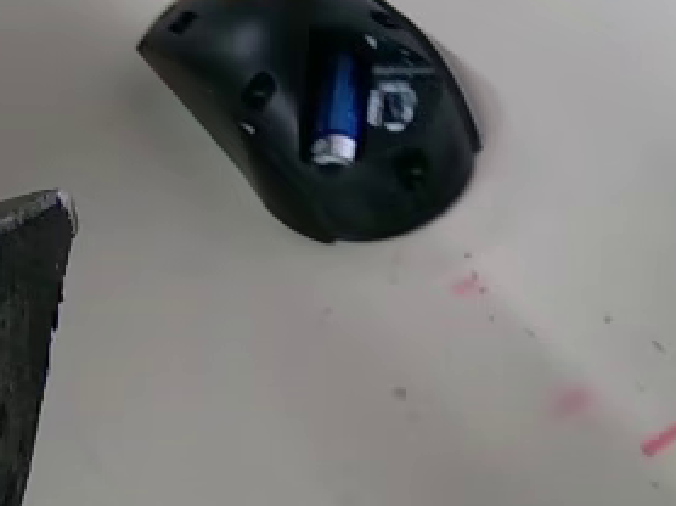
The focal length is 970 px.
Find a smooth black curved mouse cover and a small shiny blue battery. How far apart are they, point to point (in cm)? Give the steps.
Smooth black curved mouse cover: at (246, 47), depth ≈ 25.0 cm
Small shiny blue battery: at (339, 132), depth ≈ 23.4 cm
Gap across the image ≈ 3.3 cm
Depth gap = 25.0 − 23.4 = 1.6 cm
Straight-line distance = √(gap across the image² + depth gap²) = √(3.3² + 1.6²) = 3.7 cm
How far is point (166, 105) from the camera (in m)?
0.281
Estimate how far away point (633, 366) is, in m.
0.203
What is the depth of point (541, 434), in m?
0.194
